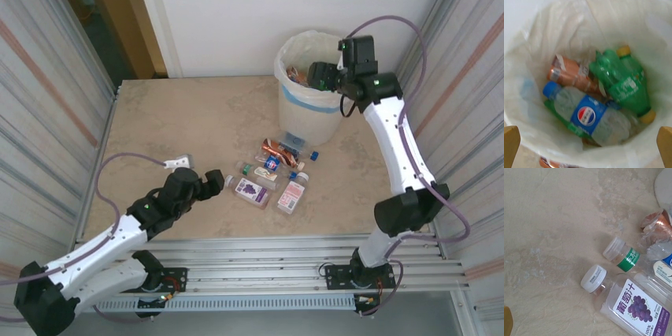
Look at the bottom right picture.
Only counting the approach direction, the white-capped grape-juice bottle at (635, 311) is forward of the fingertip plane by 4.1 in.
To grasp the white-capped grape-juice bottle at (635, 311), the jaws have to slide right.
